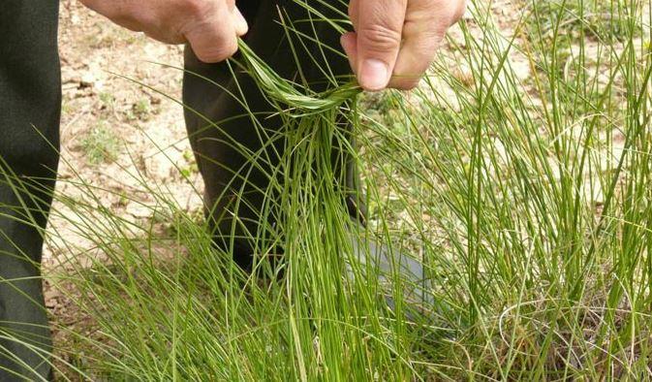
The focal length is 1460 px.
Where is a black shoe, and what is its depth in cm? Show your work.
Position in the image: (392, 275)
Endpoints: (351, 238), (437, 315)
Size in the image = sqrt((437 - 351)^2 + (315 - 238)^2) = 115 px
Actual size ≈ 17.0 cm
Depth = focal length * actual size / size in the image = 1460 * 17.0 / 115 = 215.8 cm
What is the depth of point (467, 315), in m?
2.12
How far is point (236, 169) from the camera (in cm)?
261.2
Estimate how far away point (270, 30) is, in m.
2.39
